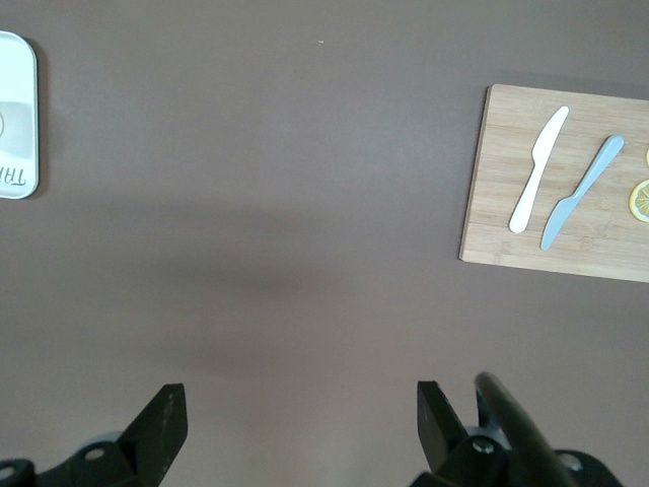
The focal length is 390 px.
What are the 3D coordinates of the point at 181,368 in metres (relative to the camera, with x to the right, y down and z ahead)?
(-0.226, 0.191, 0.604)

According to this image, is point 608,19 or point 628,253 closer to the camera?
point 608,19

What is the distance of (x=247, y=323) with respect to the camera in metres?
0.588

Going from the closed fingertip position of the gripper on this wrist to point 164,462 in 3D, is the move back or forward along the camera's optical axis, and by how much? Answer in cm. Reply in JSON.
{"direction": "back", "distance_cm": 3.5}

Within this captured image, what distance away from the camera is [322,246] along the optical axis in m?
0.564

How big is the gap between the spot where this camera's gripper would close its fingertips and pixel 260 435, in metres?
0.527

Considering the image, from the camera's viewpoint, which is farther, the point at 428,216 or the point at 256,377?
the point at 256,377

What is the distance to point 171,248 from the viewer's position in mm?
571

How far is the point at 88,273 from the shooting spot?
1.907 ft

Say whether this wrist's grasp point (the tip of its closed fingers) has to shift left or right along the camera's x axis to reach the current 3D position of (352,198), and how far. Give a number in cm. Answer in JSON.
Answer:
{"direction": "right", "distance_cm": 4.6}

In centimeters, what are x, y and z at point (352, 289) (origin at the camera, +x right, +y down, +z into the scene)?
(3.7, 6.5, 57.5)

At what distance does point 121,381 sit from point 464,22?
0.721m

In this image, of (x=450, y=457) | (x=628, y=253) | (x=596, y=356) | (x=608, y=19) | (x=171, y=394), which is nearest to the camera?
(x=450, y=457)

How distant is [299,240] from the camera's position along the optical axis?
56.4 centimetres

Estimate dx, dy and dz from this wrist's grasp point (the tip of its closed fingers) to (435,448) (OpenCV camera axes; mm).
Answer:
(45, 5, -40)

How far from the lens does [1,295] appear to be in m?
0.591

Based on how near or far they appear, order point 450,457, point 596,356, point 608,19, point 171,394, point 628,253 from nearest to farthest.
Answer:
point 450,457, point 171,394, point 608,19, point 628,253, point 596,356

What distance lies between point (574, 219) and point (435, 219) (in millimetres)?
189

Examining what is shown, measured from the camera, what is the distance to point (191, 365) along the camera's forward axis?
60.3cm

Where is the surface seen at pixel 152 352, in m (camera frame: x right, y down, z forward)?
(-0.268, 0.165, 0.601)

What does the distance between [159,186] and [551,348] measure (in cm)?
62.1

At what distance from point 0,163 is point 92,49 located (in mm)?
212

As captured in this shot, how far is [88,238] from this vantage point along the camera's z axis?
572 millimetres

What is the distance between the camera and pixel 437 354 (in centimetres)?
58.9

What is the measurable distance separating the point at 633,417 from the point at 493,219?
388 millimetres

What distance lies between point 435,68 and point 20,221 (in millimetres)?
628

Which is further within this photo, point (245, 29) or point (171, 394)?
point (245, 29)
